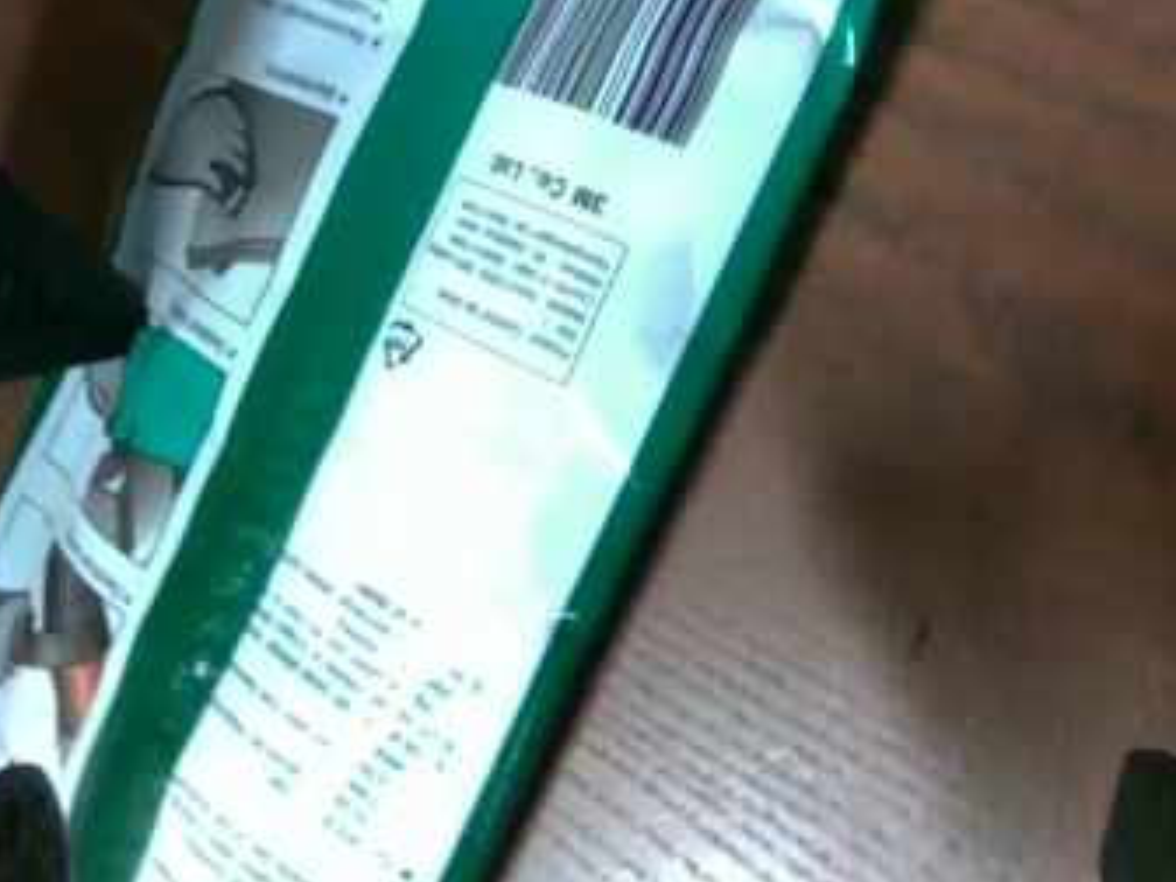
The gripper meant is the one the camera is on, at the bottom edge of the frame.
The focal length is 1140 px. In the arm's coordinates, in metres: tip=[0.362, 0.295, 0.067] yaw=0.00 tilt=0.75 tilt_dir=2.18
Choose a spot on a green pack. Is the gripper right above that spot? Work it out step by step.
Green pack: pixel (530, 26)
Spot straight below the gripper: (816, 769)
Gap right in the picture ≈ -0.040 m
Gap up in the picture ≈ 0.117 m
Picture right, in the arm's axes = (cos(yaw), sin(yaw)) = (cos(0.00), sin(0.00)) = (1.000, 0.000)
Picture up, in the arm's axes = (-sin(yaw), cos(yaw)) = (0.000, 1.000)
Move = gap right × picture right + gap up × picture up = -0.040 × (1.000, 0.000) + 0.117 × (0.000, 1.000) = (-0.040, 0.117) m
Target = tip + move = (0.362, 0.295) + (-0.040, 0.117) = (0.322, 0.412) m
Distance to move = √((-0.040)² + 0.117²) = 0.124 m
Lined up (within 0.02 m)? 0.124 ≥ 0.02, so no
